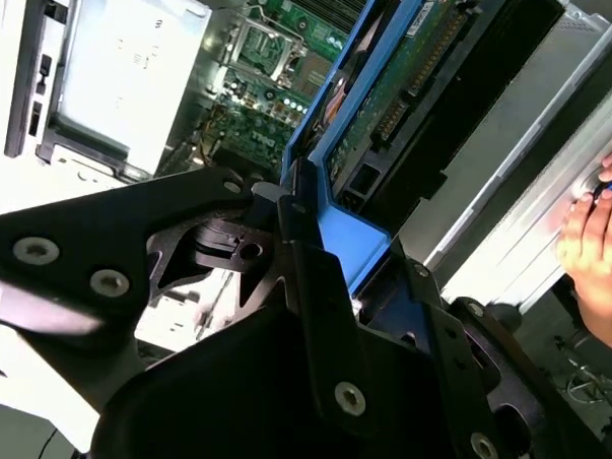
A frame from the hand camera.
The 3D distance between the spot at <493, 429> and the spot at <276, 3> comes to 399mm.
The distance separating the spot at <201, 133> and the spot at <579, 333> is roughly 825mm.
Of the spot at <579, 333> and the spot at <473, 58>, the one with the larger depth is the spot at <579, 333>.
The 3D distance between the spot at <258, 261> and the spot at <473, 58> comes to 83mm.
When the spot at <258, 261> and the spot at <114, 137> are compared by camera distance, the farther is the spot at <114, 137>.
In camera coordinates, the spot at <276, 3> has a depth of 378mm.
